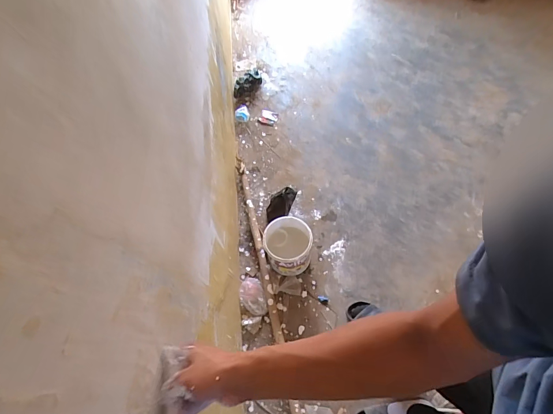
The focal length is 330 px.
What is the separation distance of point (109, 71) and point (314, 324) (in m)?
1.089

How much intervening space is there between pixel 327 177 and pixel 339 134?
270 millimetres

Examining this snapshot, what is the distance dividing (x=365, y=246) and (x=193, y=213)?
33.43 inches

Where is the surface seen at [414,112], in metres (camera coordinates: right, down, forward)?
(0.702, -0.479, 1.681)

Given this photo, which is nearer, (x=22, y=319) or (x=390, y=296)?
(x=22, y=319)

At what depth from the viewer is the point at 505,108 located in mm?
1699

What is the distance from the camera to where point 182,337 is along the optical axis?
59.8 cm

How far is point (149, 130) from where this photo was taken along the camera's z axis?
0.589 metres

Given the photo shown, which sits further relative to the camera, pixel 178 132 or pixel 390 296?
pixel 390 296

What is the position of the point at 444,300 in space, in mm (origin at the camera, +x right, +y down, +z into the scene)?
(168, 93, 331)

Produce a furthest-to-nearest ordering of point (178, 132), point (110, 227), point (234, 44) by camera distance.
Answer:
1. point (234, 44)
2. point (178, 132)
3. point (110, 227)

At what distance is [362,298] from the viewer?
128.7 cm

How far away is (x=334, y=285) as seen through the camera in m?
1.325

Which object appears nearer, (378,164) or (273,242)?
(273,242)

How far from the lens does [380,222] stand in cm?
144.8

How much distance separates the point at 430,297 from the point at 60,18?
1.320 meters

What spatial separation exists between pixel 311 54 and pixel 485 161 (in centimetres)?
105.6

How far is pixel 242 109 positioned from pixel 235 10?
800 millimetres

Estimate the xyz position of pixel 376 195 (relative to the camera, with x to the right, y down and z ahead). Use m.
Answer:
(0.457, -0.051, 1.511)

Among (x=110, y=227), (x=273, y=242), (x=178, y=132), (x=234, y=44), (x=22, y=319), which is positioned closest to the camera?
(x=22, y=319)

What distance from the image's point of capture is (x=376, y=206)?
148.8 centimetres

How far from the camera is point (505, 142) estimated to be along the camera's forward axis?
160.9 centimetres

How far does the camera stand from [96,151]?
1.297 ft
